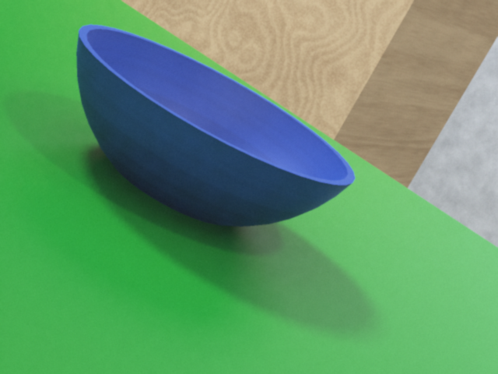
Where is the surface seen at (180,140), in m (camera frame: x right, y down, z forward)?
(-0.022, -0.015, 0.442)

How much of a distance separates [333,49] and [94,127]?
3.688 feet

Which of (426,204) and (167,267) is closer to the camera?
(167,267)

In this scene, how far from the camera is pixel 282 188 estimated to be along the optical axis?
0.454 meters

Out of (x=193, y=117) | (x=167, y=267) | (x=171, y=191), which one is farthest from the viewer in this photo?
(x=193, y=117)

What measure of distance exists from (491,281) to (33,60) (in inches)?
9.05

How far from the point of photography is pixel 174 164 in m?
0.449

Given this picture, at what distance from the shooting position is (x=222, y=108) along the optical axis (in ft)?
1.776

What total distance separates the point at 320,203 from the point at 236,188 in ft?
0.131

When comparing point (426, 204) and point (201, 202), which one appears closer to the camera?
point (201, 202)

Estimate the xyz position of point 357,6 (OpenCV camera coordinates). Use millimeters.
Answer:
(123, -205, 1564)

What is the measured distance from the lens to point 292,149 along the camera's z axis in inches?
20.89

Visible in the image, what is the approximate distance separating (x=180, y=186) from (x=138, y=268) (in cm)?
5.8

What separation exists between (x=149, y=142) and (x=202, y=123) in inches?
3.60

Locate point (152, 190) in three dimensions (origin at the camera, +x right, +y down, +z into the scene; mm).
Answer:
(-33, 1, 468)

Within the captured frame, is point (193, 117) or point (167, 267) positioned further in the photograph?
point (193, 117)

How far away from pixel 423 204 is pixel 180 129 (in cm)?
29.5

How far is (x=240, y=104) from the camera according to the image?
542 mm

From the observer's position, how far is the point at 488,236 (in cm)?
404.9

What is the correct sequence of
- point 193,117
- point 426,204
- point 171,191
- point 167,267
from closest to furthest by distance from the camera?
1. point 167,267
2. point 171,191
3. point 193,117
4. point 426,204

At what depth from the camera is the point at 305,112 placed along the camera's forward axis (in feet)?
5.225

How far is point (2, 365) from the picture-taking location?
0.304m

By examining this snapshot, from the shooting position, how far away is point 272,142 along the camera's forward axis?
1.756 ft
